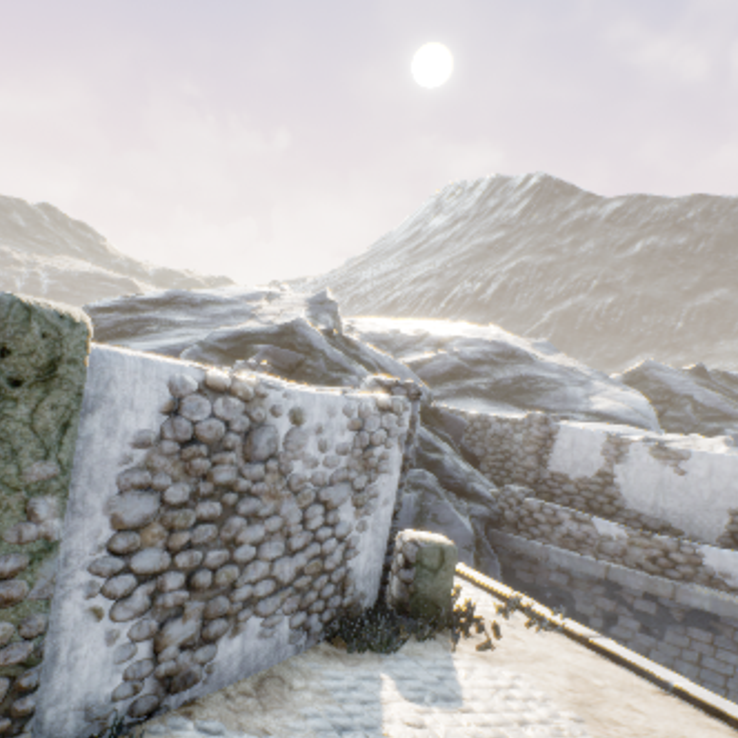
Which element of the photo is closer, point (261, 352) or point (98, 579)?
point (98, 579)

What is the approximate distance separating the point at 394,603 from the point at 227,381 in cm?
498

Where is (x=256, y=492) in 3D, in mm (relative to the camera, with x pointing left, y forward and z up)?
(1079, 6581, -1187)

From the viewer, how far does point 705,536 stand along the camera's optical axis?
17.2 m

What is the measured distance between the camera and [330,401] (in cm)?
761

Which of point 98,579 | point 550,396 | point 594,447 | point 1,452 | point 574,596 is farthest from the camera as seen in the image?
point 550,396

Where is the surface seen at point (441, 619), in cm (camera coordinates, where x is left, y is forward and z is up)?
(-94, 957, -342)

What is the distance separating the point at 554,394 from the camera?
103 feet

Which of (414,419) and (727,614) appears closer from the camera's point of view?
(414,419)

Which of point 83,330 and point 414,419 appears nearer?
point 83,330

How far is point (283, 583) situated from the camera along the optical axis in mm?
7216

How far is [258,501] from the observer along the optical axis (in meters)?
6.63

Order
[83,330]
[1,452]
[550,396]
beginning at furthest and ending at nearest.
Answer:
1. [550,396]
2. [83,330]
3. [1,452]

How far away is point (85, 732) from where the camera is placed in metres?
4.96

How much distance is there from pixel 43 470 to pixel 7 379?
64 cm

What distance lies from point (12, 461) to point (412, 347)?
2808 centimetres

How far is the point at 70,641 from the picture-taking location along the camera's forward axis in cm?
473

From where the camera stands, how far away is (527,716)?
24.0 ft

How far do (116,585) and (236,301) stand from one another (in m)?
22.9

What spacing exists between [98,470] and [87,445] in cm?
22

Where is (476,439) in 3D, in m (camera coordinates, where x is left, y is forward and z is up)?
(-3.12, 21.75, -2.19)

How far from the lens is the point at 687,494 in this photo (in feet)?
57.5

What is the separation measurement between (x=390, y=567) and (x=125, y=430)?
5405 mm
